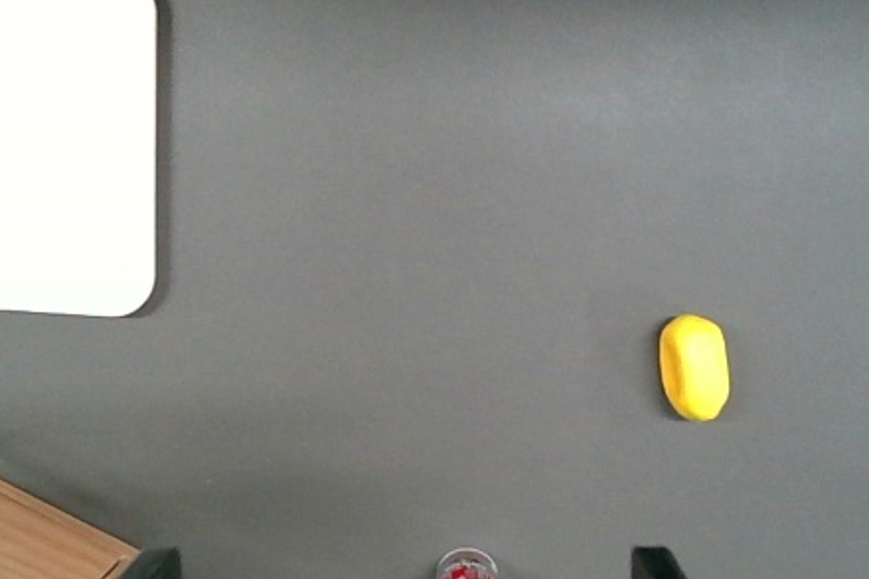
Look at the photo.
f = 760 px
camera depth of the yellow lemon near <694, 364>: 56.2 cm.
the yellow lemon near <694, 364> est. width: 5.2 cm.
